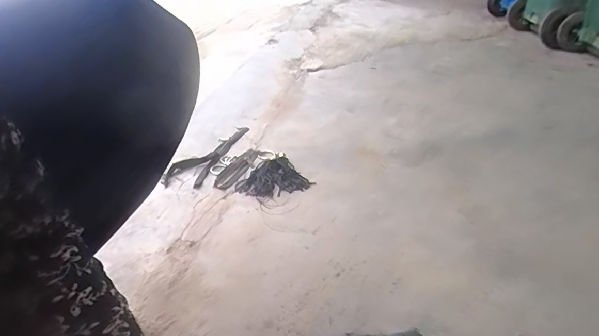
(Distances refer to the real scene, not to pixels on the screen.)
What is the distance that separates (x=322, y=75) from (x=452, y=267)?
1036 mm

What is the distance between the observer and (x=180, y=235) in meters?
0.69

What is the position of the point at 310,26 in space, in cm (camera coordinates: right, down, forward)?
(5.9, -78.9, 226.8)

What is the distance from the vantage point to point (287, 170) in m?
0.87

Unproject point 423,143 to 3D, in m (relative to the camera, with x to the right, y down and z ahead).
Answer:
(0.299, -0.059, 0.982)

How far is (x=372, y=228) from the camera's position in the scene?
2.301 feet

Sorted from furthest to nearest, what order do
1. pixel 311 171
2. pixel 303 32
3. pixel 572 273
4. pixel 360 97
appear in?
1. pixel 303 32
2. pixel 360 97
3. pixel 311 171
4. pixel 572 273

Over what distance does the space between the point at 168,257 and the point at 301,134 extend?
538 mm

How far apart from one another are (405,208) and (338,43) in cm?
126.7

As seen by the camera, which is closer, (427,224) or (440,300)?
(440,300)

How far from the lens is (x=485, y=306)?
55.2 cm

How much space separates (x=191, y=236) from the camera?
2.262 ft

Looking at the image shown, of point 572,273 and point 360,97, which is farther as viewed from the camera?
point 360,97

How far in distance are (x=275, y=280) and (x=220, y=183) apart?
29.5 centimetres

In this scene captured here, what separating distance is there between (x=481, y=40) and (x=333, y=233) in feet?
6.51

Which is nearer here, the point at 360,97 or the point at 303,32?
the point at 360,97

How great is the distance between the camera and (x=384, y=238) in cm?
67.7

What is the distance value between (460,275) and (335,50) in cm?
141.3

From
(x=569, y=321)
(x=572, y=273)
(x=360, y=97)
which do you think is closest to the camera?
(x=569, y=321)

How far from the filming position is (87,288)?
250mm

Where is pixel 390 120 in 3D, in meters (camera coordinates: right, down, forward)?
(0.269, -0.140, 1.208)

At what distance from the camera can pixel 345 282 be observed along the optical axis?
0.61 m

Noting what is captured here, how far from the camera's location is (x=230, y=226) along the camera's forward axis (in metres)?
0.72
